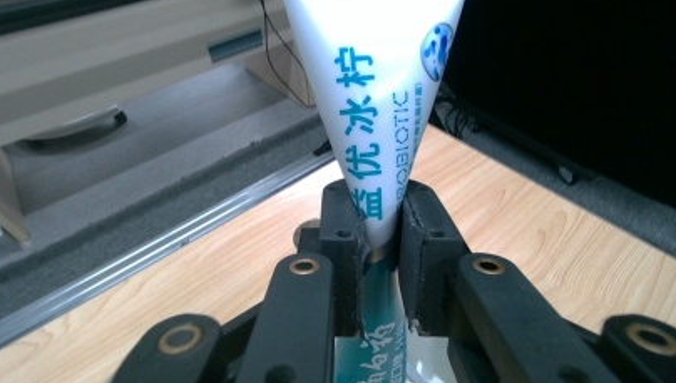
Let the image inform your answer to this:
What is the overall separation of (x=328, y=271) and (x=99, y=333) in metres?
0.354

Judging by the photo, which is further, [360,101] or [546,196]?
[546,196]

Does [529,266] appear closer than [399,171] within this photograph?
No

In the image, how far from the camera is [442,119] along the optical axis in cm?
167.3

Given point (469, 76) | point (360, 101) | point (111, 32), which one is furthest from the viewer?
point (469, 76)

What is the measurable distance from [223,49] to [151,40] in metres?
0.244

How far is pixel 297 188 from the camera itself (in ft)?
1.469

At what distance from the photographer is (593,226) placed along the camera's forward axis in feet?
1.264

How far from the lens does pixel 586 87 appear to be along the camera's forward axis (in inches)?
42.10

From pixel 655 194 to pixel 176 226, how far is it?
1.463 m

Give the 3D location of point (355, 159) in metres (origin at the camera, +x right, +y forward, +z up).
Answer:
(0.004, 0.082, 0.007)

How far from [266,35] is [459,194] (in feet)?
3.861

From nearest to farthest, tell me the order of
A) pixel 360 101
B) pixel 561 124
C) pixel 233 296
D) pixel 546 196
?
pixel 360 101, pixel 233 296, pixel 546 196, pixel 561 124

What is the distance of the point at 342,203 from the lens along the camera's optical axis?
9.1 centimetres

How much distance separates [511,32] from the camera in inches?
46.25

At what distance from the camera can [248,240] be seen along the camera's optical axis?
1.298 ft

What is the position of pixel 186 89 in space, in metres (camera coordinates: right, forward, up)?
(-0.756, 1.804, 0.510)

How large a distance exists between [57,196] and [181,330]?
5.235 feet

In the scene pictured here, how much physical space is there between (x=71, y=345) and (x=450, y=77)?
58.60 inches

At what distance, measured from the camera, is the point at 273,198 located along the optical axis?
439mm

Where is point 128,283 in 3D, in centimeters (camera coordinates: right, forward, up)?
(-21.1, 36.3, -9.2)

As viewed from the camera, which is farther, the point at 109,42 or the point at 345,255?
the point at 109,42

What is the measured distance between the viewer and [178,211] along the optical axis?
1.243 metres
